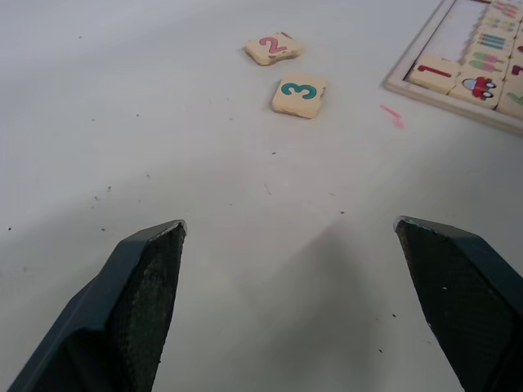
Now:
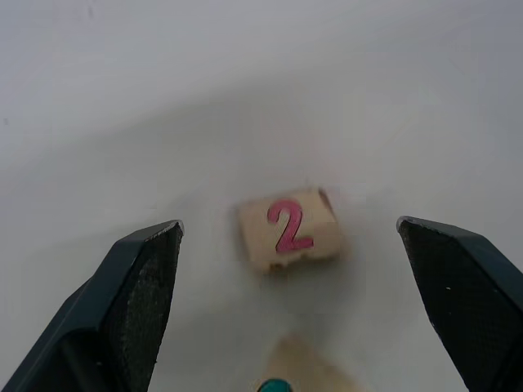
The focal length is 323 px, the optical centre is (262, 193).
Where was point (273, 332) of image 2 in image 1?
[272, 80]
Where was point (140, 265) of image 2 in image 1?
on the gripper
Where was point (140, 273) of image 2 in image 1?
on the gripper
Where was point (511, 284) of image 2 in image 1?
on the gripper
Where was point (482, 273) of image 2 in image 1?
on the gripper
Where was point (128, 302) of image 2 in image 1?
on the gripper
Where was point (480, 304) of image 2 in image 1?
on the gripper
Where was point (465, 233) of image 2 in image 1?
on the gripper
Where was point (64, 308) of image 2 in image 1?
on the gripper
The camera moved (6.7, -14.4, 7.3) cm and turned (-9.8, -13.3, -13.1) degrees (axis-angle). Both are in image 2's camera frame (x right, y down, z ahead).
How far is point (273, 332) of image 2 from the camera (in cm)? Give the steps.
Same point in image 1: (272, 80)
Lens distortion: small
Without the rotation = (272, 80) rotated by (9.8, 13.3, 13.1) degrees = (389, 22)
Shift in y = 22 - 332 = -310 px
Pixels from centre = 22 - 193 = -171 px
Depth = (focal length * move down - pixels from centre * move ahead) / shift = (323 * (-14.4) - (-171) * 7.3) / (-310) = (-4651.2 - (-1248.3)) / (-310) = -3402.9 / (-310) = 11.0 cm
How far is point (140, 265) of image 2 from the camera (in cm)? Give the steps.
Same point in image 1: it moves with the camera, so can't triangulate
Depth by eye: about 6.9 cm
